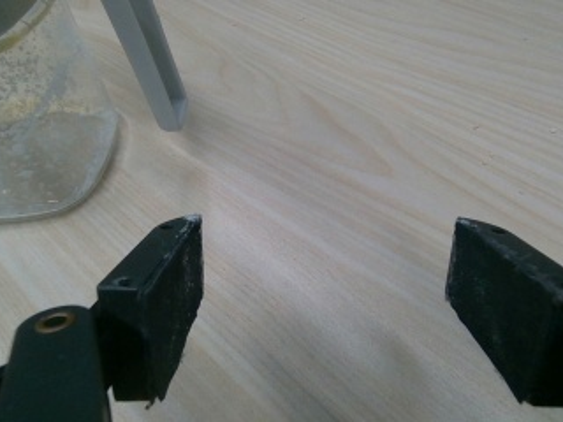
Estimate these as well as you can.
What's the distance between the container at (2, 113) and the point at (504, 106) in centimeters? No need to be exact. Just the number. 22
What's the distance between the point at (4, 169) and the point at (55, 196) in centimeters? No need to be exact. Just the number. 2
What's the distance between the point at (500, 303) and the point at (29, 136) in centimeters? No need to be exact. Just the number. 15
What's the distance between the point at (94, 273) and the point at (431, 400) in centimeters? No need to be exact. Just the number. 12
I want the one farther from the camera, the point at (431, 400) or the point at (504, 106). point at (504, 106)
